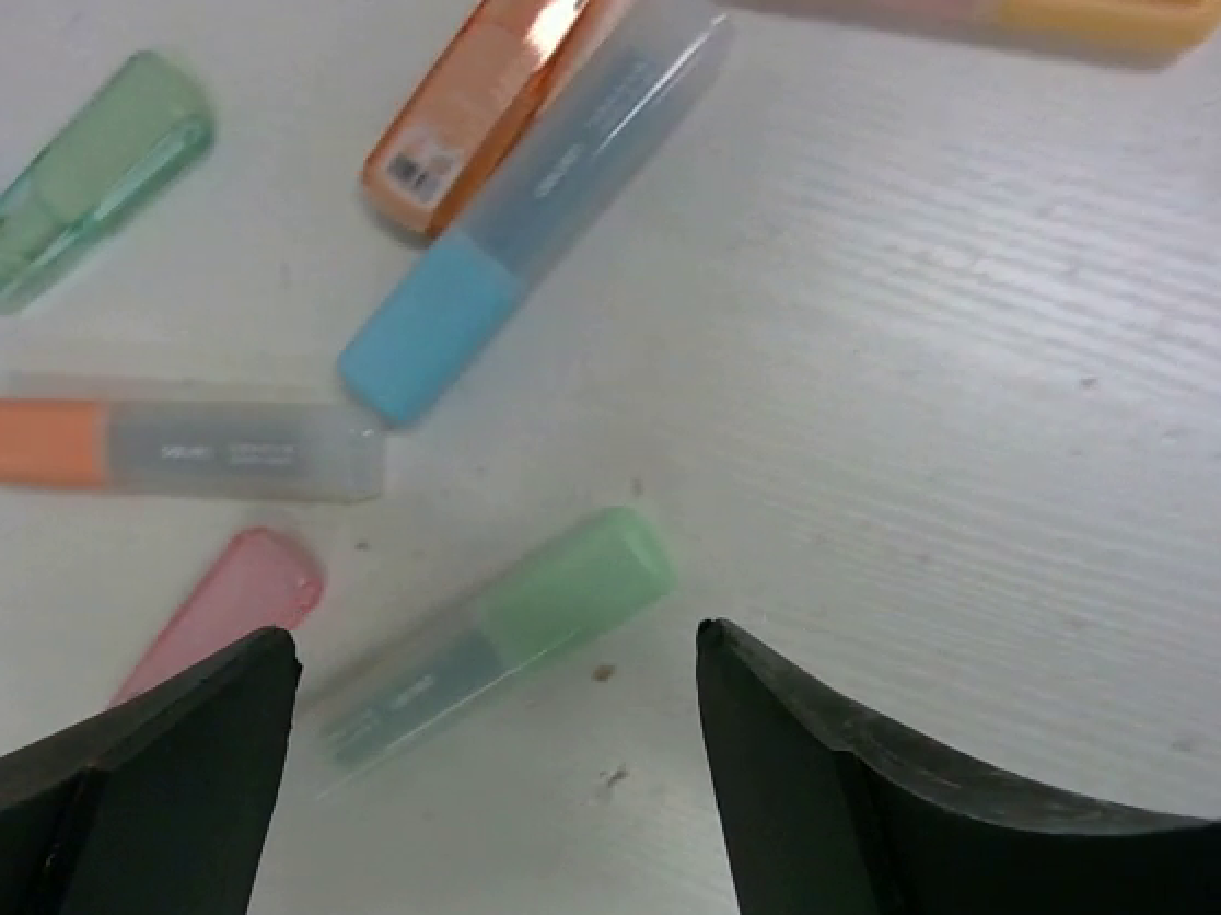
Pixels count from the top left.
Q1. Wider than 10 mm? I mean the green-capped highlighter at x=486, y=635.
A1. yep

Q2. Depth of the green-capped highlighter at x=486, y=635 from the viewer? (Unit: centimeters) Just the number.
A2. 21.5

